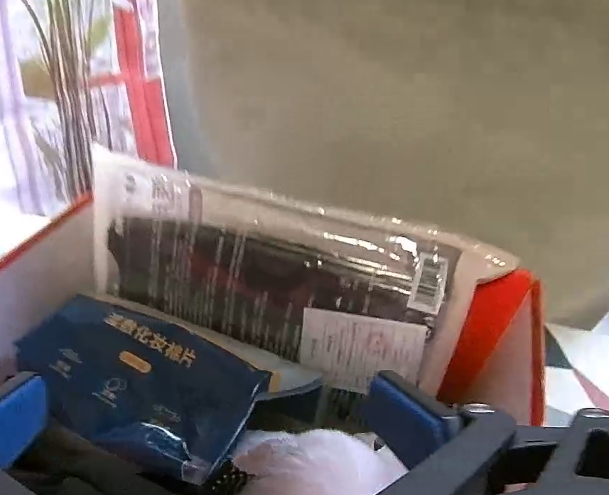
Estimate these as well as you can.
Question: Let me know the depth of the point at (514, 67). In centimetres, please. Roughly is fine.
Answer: 30 cm

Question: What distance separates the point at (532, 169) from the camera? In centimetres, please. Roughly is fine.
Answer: 35 cm

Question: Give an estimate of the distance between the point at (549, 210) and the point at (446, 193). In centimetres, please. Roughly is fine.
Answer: 8 cm

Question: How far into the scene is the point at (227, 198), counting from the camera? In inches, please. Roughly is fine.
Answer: 12 in

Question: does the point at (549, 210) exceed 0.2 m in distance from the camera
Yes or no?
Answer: yes

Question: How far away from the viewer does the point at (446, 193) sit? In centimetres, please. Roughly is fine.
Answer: 39 cm

